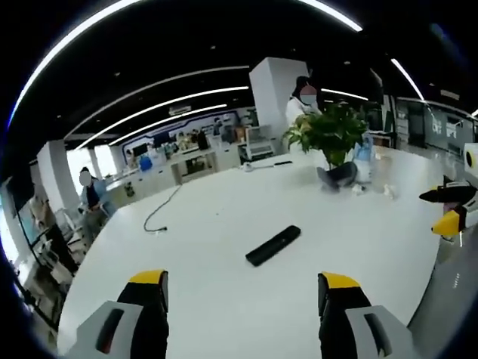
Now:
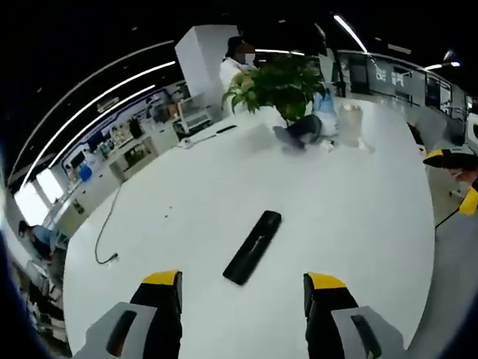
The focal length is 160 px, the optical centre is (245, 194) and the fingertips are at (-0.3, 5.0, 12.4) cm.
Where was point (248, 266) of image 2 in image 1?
[266, 255]
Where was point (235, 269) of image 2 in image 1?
[256, 255]
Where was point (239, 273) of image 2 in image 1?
[258, 258]
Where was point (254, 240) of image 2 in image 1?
[276, 241]
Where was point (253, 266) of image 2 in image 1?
[269, 257]
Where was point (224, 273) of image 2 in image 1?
[247, 255]
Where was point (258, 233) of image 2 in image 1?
[281, 237]
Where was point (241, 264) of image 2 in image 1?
[262, 253]
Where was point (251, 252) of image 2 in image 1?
[272, 248]
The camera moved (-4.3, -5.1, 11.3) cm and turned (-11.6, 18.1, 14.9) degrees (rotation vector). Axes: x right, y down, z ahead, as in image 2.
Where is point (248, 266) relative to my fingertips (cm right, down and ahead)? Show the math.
In image 1: (266, 255)
Lens distortion: small
With the camera's turn undone = (266, 255) rotated by (11.6, -18.1, -14.9) degrees = (226, 220)
Parallax in y = 220 − 266 = -46 px
Pixels from centre = 220 − 194 = 26 px
Depth = (focal length × move down − pixels from centre × move ahead) / parallax = (160 × (-5.1) − 26 × 11.3) / (-46) = (-816 − 293.8) / (-46) = -1109.8 / (-46) = 24.1 cm
Right of the camera ≈ 0.4 cm
Down from the camera ≈ 11.7 cm
Offset = (right, down, depth) − fingertips = (0.4, 11.7, 24.1) − (-0.3, 5.0, 12.4) = (0.7, 6.7, 11.7) cm
Between the fingers? no
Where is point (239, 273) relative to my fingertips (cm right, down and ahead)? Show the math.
In image 1: (258, 258)
Lens distortion: too large to triangulate
Depth ≈ 22.5 cm
Right of the camera ≈ -0.9 cm
Down from the camera ≈ 12.3 cm
Offset = (right, down, depth) − fingertips = (-0.9, 12.3, 22.5) − (-0.3, 5.0, 12.4) = (-0.6, 7.3, 10.1) cm
Between the fingers? no
